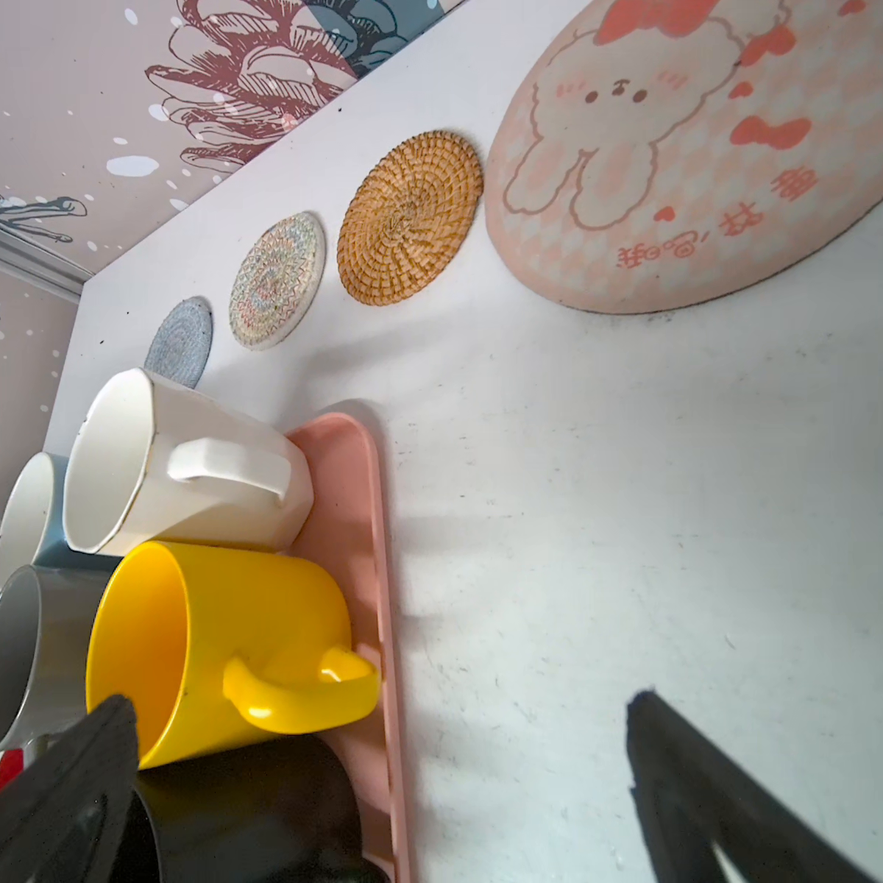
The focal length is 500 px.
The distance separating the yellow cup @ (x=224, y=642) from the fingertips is 0.112 m.
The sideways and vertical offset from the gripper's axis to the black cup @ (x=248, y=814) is 0.050 m left and 0.122 m down.
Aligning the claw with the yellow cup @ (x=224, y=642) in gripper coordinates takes 0.058 m left and 0.063 m down.
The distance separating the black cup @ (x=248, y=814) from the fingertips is 0.140 m.
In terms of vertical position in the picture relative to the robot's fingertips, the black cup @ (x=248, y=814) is further down.
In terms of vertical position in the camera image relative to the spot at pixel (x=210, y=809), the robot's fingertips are further up.
